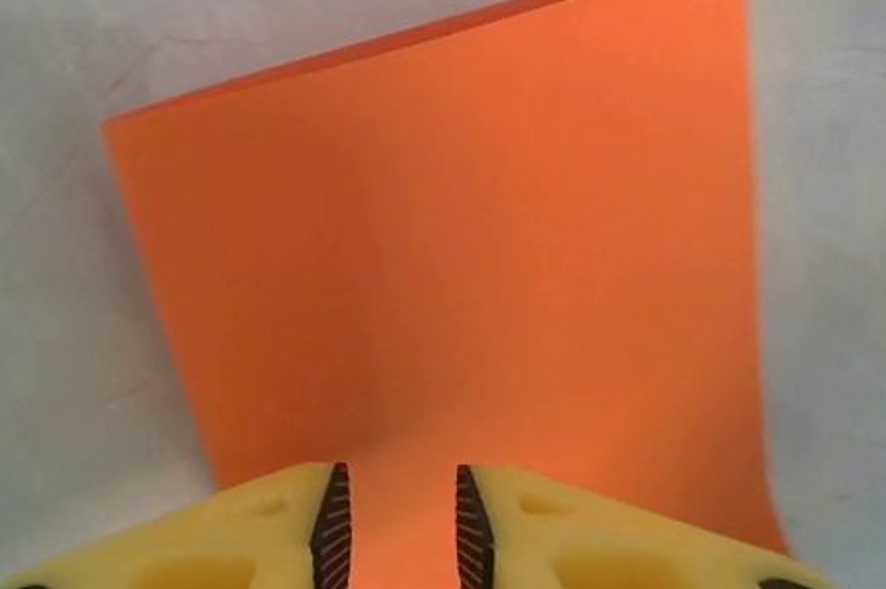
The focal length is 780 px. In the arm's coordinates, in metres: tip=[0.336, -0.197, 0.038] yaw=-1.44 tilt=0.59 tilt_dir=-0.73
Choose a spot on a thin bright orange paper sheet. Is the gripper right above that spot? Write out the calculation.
Thin bright orange paper sheet: at (440, 246)
Going straight down, the gripper lands at: (388, 491)
Error right in the image ≈ 0.004 m
Error up in the image ≈ 0.032 m
Image right, in the arm's axes = (cos(yaw), sin(yaw)) = (cos(-1.44), sin(-1.44)) = (0.130, -0.991)
Image up, in the arm's axes = (-sin(yaw), cos(yaw)) = (0.991, 0.130)
Move = error right × image right + error up × image up = 0.004 × (0.130, -0.991) + 0.032 × (0.991, 0.130) = (0.032, 0.000) m
Goal = tip + move = (0.336, -0.197) + (0.032, 0.000) = (0.368, -0.197) m
Distance to move = √(0.032² + 0.000²) = 0.032 m
Lined up (within 0.02 m)? 0.032 ≥ 0.02, so no
